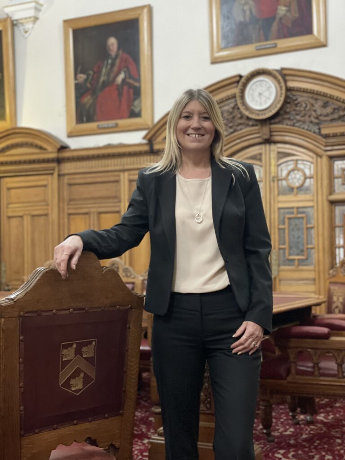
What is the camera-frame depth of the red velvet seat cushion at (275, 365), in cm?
407.8
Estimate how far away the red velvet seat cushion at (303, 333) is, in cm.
396.7
